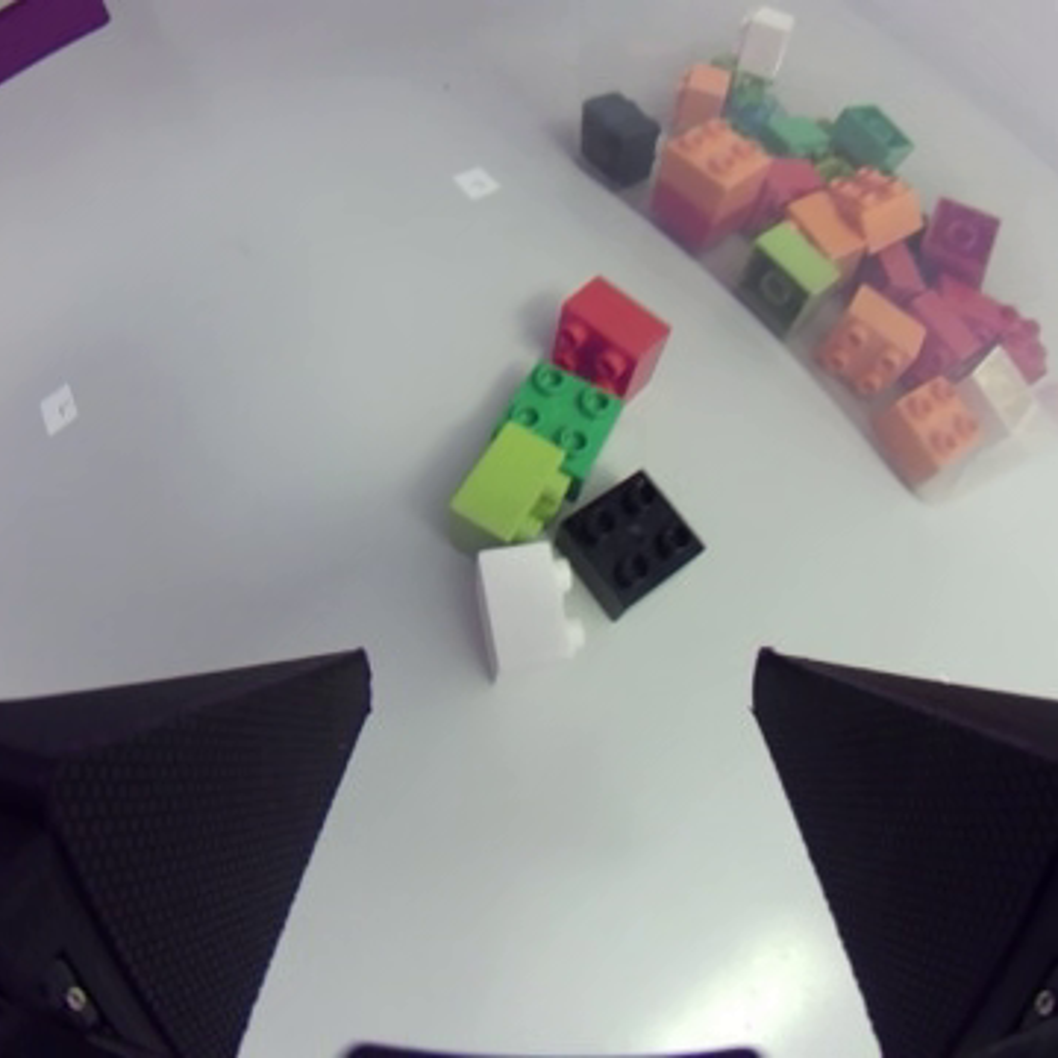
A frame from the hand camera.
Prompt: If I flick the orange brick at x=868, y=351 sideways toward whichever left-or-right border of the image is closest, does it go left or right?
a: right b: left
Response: a

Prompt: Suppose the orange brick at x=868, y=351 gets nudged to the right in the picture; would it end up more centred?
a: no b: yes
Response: a

